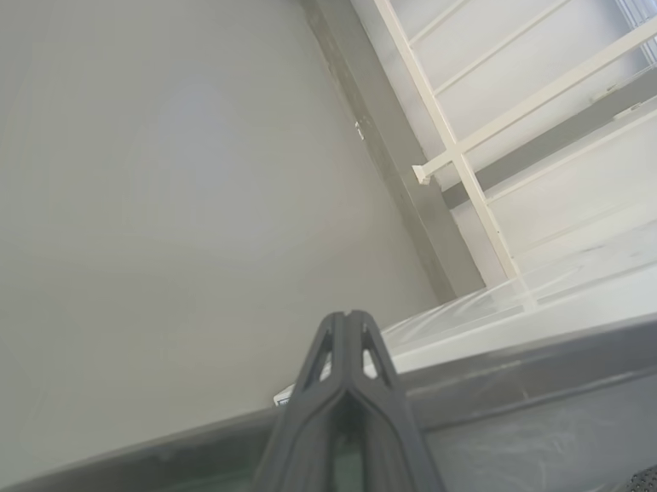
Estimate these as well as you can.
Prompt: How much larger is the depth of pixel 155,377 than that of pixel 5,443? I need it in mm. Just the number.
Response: 136

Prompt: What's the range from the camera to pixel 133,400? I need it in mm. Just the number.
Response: 563

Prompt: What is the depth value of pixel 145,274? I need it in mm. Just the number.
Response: 646

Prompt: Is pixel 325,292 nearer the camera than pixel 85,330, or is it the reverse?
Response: pixel 85,330

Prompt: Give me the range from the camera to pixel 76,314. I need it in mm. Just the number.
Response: 560

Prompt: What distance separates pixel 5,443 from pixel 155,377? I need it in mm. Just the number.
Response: 178

